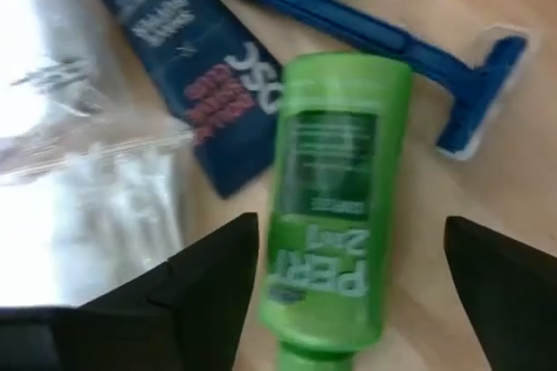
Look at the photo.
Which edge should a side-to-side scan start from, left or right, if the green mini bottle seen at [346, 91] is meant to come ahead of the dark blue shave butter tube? right
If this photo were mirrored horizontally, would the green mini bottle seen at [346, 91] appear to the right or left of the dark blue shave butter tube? left
